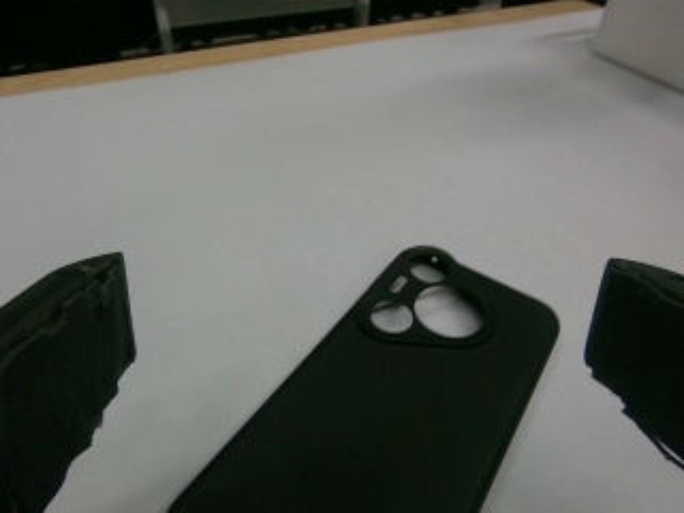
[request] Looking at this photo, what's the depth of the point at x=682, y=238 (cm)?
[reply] 26.2 centimeters
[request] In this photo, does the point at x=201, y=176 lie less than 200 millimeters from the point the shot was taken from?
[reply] No
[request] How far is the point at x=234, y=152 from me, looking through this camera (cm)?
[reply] 30.2 centimeters
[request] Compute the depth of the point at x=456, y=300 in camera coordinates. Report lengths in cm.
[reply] 21.6 centimeters
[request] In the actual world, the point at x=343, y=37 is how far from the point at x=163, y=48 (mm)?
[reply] 1297 millimeters
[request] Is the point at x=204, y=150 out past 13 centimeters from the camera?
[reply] Yes
